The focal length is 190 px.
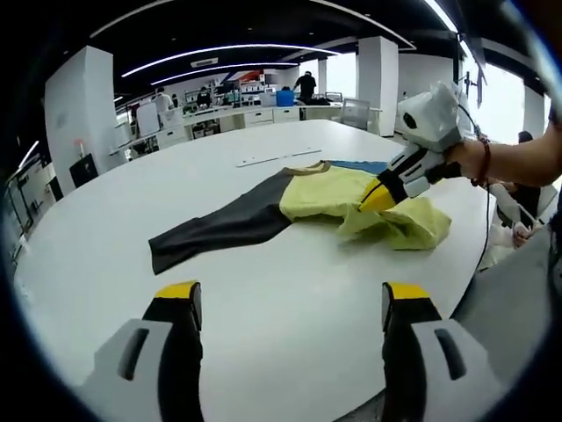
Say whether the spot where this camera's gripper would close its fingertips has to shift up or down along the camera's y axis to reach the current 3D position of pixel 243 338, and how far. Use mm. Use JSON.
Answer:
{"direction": "down", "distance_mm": 88}

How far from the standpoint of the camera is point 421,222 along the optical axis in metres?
0.27

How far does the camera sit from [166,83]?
4.50 meters

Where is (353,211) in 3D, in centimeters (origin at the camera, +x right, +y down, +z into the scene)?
(9.0, 0.7, 25.0)

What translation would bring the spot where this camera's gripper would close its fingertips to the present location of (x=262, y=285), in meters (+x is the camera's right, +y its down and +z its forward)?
(-0.030, 0.047, 0.089)

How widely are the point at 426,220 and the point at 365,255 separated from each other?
155 millimetres

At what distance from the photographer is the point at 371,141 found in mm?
751

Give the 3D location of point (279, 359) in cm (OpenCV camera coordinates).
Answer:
(-1.0, 15.1, 13.7)

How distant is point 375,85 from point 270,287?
15.485ft

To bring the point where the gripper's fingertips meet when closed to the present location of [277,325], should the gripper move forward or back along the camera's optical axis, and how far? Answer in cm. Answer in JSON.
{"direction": "forward", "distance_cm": 4.5}

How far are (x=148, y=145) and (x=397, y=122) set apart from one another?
6.35 m

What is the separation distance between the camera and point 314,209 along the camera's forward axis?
11.97 inches

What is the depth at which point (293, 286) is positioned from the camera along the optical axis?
21.2 centimetres

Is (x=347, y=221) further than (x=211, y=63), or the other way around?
(x=211, y=63)

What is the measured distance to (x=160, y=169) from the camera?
0.58 metres

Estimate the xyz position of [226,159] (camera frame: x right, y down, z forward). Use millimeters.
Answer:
(-208, -158, 583)

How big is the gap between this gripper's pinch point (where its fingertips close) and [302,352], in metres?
0.10

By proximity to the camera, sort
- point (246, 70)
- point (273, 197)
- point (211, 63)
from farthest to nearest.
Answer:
point (246, 70), point (211, 63), point (273, 197)

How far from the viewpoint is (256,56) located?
5104 mm

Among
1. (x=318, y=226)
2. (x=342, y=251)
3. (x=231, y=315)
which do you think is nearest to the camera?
(x=231, y=315)

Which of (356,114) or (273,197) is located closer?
(273,197)

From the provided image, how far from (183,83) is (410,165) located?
7.61 meters

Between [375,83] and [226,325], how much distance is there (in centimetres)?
479.8

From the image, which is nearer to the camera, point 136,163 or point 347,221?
point 347,221

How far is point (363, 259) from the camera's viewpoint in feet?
0.78

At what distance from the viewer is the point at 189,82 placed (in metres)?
4.93

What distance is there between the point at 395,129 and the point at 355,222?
5361 millimetres
